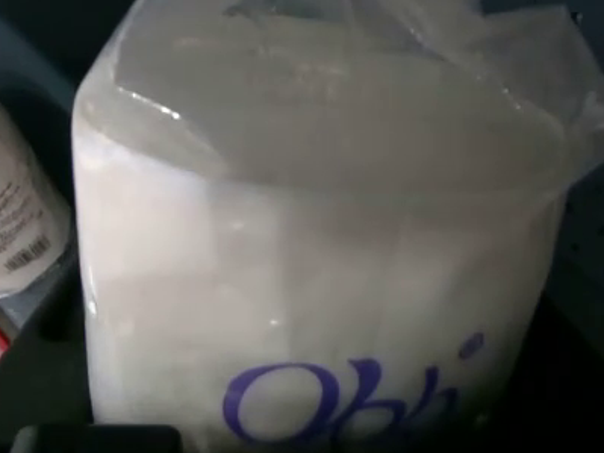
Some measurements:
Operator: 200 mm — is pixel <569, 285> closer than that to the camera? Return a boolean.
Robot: false
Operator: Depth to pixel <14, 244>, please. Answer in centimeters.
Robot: 23.8
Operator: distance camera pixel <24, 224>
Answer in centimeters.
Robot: 23.6
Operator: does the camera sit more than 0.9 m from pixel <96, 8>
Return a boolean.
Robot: false
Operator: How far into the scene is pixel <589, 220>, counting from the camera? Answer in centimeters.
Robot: 33.7
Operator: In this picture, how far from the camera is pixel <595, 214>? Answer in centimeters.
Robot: 33.2
